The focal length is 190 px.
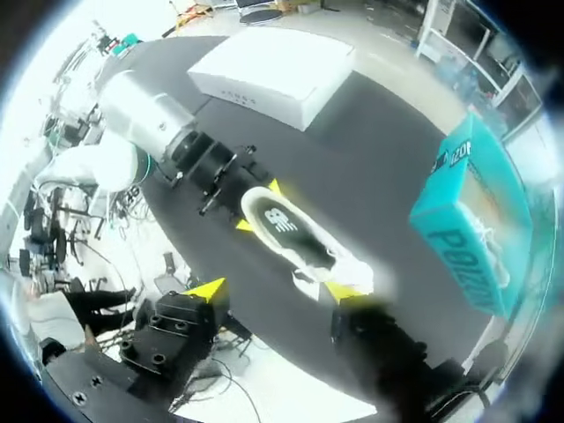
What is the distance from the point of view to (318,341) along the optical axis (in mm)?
316

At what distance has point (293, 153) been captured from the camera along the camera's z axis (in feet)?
1.261

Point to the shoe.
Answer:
(292, 234)

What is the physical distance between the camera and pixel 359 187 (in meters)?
0.351

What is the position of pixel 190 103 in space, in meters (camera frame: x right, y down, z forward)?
(-0.271, -0.351, 0.470)

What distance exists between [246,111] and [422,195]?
465 millimetres

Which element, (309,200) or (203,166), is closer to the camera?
(203,166)

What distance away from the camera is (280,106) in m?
0.344

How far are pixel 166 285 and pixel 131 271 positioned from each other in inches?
30.46

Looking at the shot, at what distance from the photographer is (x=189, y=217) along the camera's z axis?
0.404m

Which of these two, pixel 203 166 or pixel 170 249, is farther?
pixel 170 249

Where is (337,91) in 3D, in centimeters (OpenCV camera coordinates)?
(16.0, -32.4, 39.4)

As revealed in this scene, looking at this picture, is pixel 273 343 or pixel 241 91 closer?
pixel 273 343

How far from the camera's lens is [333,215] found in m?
0.352

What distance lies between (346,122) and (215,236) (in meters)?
0.398

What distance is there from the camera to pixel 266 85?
30.8cm

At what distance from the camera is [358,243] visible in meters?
0.336

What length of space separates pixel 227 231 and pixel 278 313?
200mm
